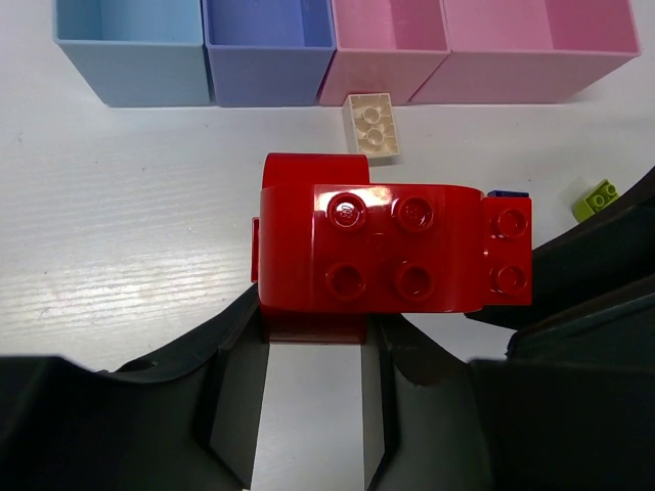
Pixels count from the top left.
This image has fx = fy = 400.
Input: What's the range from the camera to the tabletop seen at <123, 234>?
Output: 265 millimetres
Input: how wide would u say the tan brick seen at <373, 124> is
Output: 34 millimetres
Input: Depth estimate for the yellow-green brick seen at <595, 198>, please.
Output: 321 millimetres
